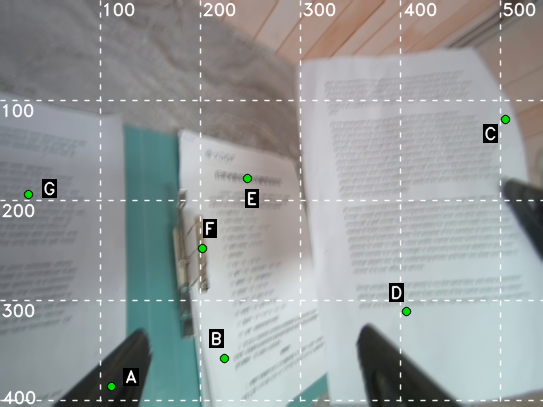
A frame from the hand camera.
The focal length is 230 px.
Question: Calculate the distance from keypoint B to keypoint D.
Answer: 0.169 m.

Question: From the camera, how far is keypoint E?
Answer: 0.319 m.

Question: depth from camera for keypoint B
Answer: 0.218 m.

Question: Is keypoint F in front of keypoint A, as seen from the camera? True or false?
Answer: False.

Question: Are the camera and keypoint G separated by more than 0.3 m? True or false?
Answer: False.

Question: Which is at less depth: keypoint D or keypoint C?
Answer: Keypoint D.

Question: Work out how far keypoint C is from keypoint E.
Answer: 0.277 m.

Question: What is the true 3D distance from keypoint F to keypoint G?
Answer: 0.140 m.

